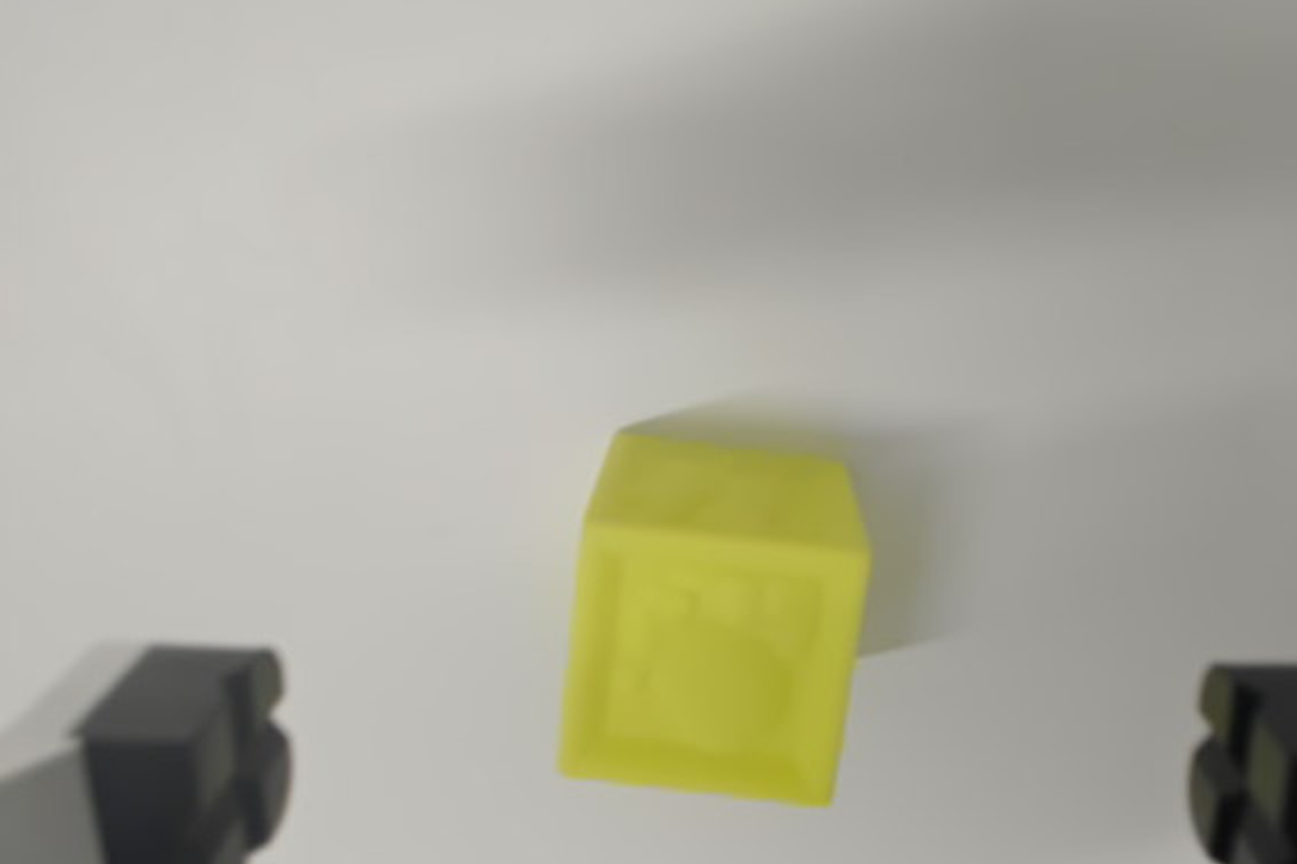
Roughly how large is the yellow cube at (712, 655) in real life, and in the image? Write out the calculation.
True span ≈ 7.0 cm
Edge pixels: (696, 789), (739, 450)
Span in the image = √((739 - 696)² + (789 - 450)²) = 342 px
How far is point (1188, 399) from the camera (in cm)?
25.9
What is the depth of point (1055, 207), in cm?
24.8
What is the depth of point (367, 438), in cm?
26.2
